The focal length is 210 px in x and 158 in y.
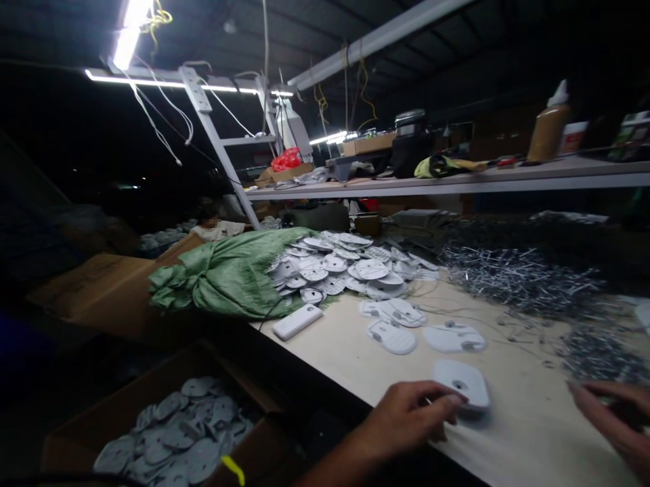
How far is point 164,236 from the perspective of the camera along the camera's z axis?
3.118 meters

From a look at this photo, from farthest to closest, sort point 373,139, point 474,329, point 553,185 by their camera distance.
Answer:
point 373,139 > point 474,329 > point 553,185

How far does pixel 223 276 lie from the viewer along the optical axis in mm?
727

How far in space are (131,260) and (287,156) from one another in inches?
38.37

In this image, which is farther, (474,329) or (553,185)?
(474,329)

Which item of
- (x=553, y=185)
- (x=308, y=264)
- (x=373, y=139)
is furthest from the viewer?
(x=308, y=264)

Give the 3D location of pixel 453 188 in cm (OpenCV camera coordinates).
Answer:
(29.6, -16.8, 51.5)

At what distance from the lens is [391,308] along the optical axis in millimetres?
628

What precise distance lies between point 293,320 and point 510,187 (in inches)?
26.24

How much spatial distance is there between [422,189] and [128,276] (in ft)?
3.771

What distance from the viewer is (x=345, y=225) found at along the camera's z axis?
4.328 ft

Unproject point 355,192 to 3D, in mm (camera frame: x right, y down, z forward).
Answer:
(94, -210, 675)

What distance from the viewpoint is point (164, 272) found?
726 mm

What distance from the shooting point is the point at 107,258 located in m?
1.037

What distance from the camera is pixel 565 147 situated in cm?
50.9

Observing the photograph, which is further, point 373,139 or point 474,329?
point 373,139

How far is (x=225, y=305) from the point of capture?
664mm

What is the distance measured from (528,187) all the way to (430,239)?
616 mm

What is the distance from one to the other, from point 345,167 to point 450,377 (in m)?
0.726

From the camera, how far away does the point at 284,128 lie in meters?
1.064

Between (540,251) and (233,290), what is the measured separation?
0.879 meters

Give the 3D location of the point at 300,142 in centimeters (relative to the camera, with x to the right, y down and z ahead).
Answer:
(-13.4, -71.6, 114.7)

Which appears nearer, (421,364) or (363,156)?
(421,364)
